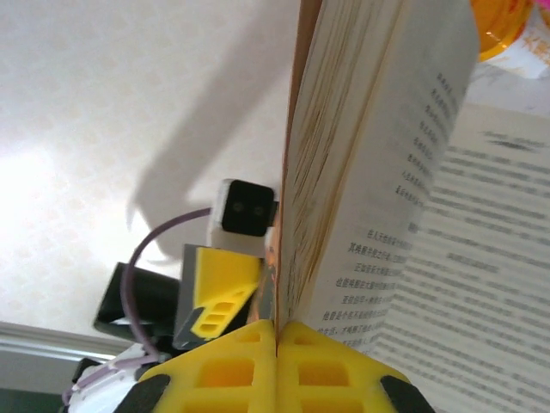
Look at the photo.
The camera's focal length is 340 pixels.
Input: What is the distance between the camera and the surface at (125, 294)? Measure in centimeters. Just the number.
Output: 26.8
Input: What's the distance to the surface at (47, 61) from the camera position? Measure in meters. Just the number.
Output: 0.551
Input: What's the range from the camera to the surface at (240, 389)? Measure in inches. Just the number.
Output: 2.4
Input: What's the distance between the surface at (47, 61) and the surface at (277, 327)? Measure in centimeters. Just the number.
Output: 65.9
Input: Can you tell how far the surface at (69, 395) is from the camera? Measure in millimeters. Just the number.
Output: 460
